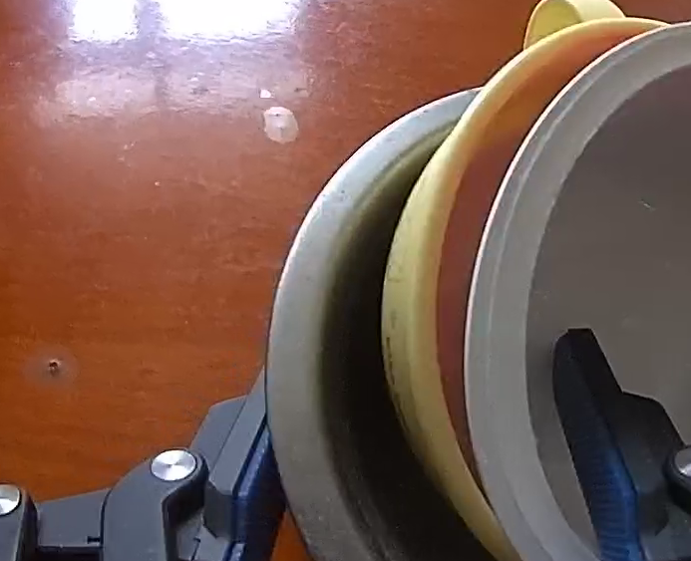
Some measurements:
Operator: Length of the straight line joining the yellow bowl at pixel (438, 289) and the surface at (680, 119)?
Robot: About 2.4 inches
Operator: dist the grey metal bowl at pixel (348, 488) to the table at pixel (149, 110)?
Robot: About 5.3 inches
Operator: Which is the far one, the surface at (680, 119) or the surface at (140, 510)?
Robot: The surface at (680, 119)
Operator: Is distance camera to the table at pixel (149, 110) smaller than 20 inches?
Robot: Yes
